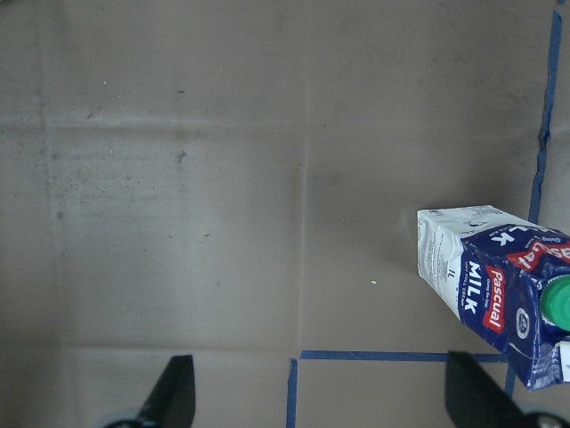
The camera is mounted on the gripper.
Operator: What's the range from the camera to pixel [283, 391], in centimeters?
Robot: 45.1 cm, roughly.
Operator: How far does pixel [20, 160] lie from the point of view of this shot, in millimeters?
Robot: Close to 403 mm.
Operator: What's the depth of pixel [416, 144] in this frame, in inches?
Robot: That's 15.8 in.
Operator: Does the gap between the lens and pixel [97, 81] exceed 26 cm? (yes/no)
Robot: Yes.
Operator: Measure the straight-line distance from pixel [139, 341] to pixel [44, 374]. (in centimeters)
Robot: It comes to 11.3 cm.
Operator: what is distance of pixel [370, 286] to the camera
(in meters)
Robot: It's roughly 0.428 m from the lens.
